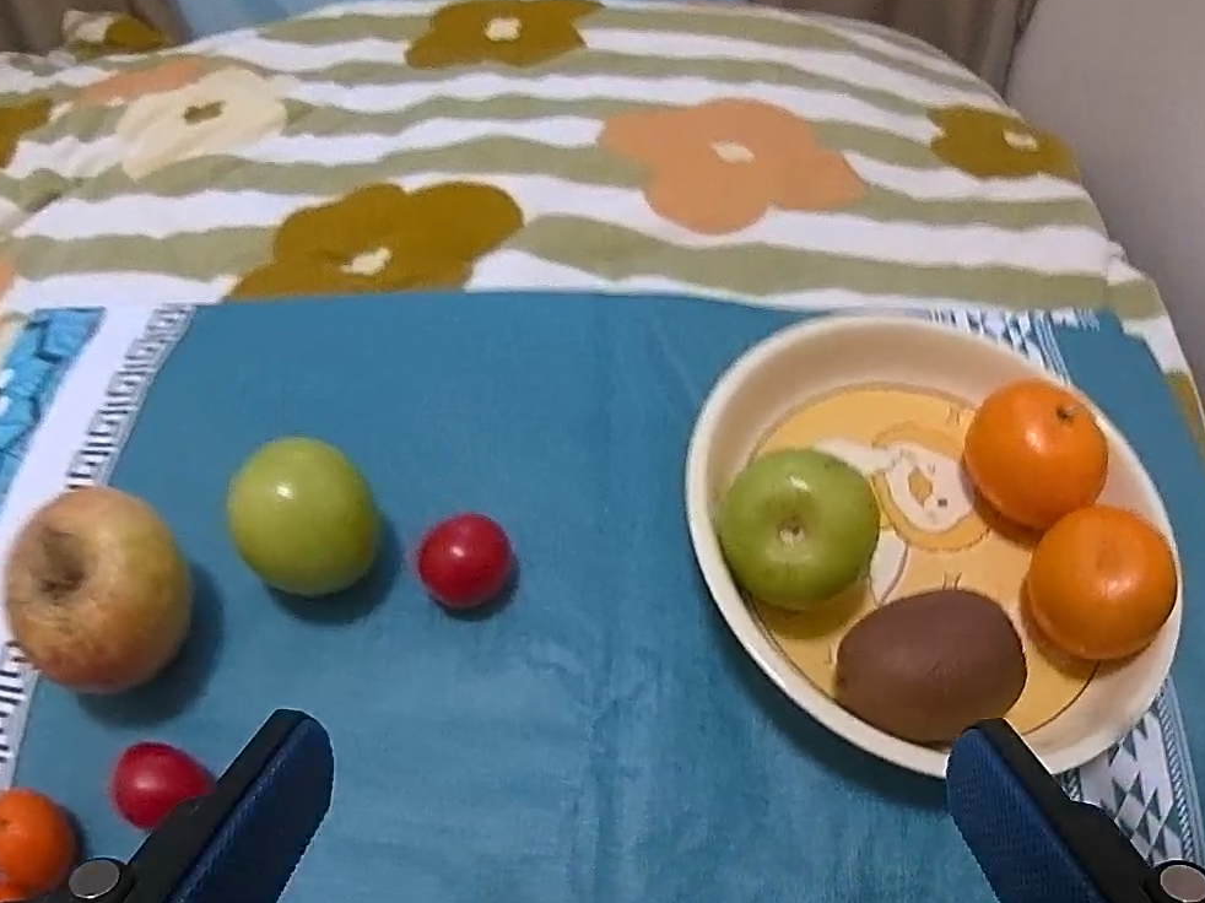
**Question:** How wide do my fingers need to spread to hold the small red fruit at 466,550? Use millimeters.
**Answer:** 32

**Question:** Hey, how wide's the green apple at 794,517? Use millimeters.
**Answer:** 50

